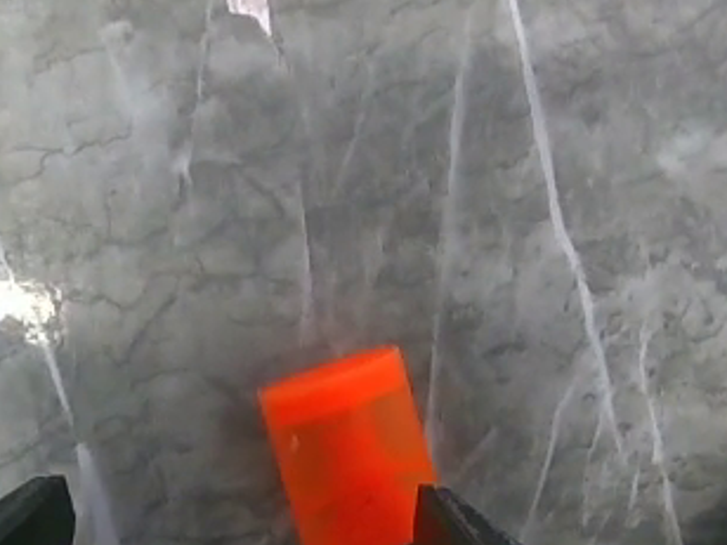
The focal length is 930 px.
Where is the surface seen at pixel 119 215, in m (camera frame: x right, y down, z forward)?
(-0.042, -0.010, 0.159)

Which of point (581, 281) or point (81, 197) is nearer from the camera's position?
point (81, 197)

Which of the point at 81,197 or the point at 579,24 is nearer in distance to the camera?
the point at 81,197

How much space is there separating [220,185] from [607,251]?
7.4 centimetres

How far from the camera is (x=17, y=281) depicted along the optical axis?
0.508 feet

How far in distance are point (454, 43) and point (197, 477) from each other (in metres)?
0.091

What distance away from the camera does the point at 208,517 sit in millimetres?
163

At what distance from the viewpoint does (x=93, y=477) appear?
0.518 ft

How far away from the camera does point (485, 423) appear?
0.578 feet

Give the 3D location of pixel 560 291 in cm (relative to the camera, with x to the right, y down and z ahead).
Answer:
(3.7, 0.4, 18.0)

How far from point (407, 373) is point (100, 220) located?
0.203ft

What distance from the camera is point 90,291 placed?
15.8 cm

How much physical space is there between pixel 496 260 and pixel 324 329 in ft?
0.114

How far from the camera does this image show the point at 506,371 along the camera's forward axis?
0.177 meters

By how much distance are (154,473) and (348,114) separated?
7.3cm

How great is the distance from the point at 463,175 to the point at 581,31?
0.034 meters

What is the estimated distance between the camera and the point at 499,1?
17.6cm

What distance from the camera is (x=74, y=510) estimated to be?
0.148 m

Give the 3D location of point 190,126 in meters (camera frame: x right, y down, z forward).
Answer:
(-0.030, -0.025, 0.162)

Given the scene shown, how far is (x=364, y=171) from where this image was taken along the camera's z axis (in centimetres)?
17.0
